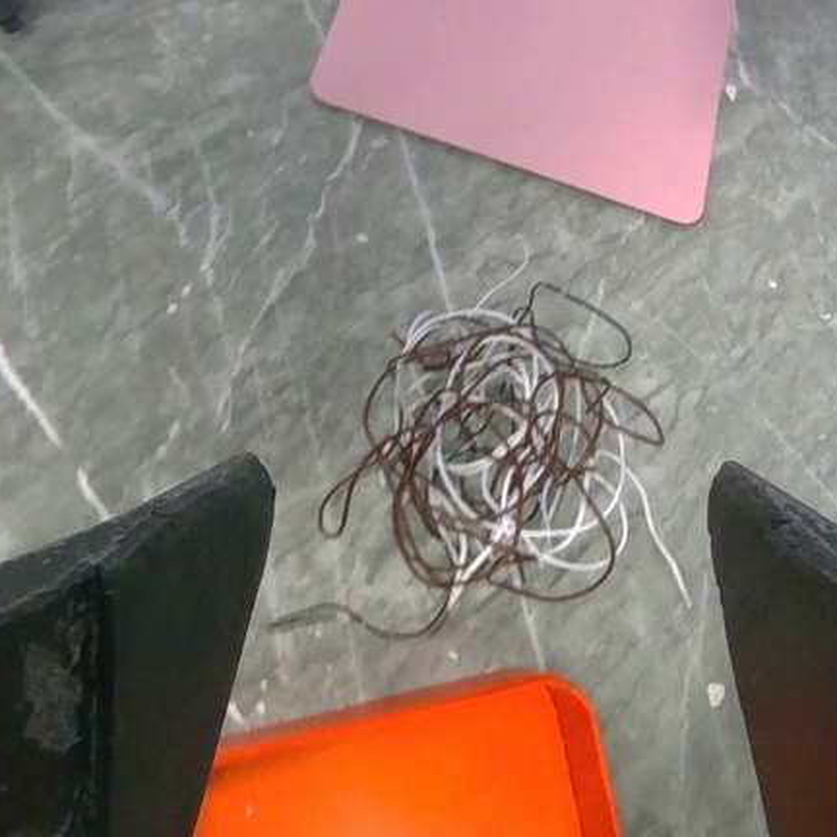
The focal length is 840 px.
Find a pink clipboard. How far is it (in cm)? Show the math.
Pixel: (531, 31)
Endpoints: (339, 5), (724, 67)
Apparent span = sqrt((724 - 339)**2 + (67 - 5)**2) = 390 px
Actual span ~ 22.4 cm
Depth = focal length * actual span / apparent span = 840 * 22.4 / 390 = 48.2 cm
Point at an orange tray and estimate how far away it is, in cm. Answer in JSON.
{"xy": [464, 758], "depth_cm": 34.6}
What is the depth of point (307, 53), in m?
0.429
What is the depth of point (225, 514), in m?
0.127
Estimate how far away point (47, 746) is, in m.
0.080
